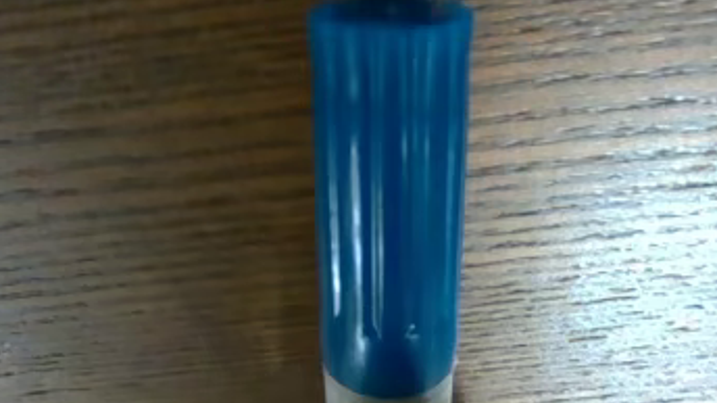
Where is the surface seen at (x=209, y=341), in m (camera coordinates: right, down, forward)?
(-0.019, 0.018, 0.086)

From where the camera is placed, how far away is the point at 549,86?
0.229 feet

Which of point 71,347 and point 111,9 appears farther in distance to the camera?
point 71,347

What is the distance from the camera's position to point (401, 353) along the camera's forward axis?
2.71 inches

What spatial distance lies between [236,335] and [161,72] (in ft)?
0.111

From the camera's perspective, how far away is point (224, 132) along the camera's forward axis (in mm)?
73

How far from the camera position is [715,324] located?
8.4 centimetres

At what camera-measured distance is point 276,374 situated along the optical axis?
8.8cm

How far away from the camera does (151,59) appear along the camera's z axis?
0.069 m

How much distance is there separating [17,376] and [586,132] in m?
0.077

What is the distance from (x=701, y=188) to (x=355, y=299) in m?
0.041

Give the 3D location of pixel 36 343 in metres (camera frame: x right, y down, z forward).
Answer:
(-0.040, 0.018, 0.086)

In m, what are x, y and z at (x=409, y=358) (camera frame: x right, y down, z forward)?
(0.005, 0.016, 0.069)

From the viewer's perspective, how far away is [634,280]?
81 mm

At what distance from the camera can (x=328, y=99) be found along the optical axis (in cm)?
6.1

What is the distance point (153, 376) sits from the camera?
8.9 centimetres

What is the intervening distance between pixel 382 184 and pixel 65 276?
0.043m

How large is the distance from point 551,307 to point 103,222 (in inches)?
2.13

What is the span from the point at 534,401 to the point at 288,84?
54 mm

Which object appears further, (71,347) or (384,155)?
(71,347)
